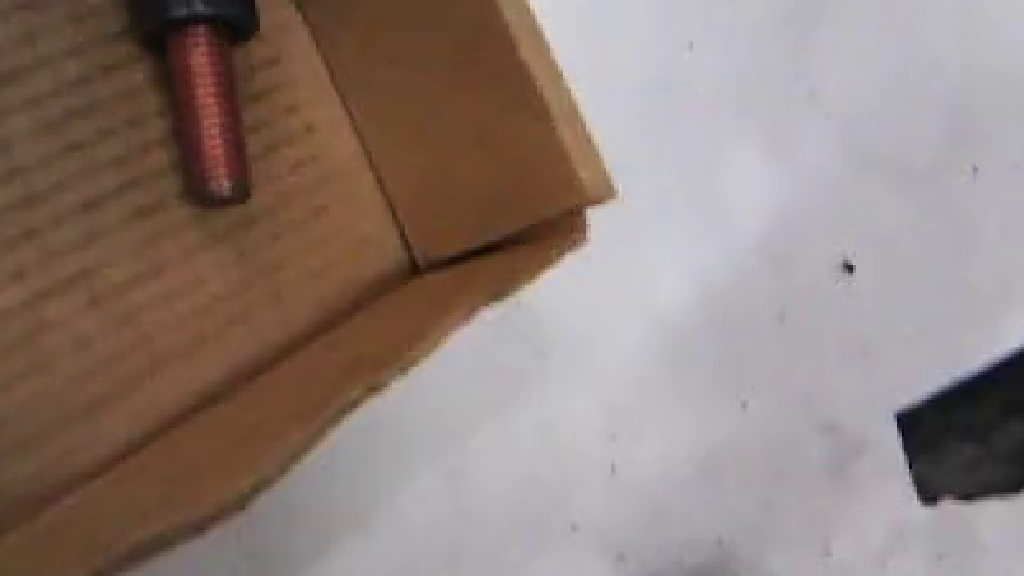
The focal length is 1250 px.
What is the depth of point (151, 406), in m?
0.173
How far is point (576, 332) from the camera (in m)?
0.229
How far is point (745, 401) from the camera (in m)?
0.255
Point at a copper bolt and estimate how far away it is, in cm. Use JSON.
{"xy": [199, 49], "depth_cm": 17.6}
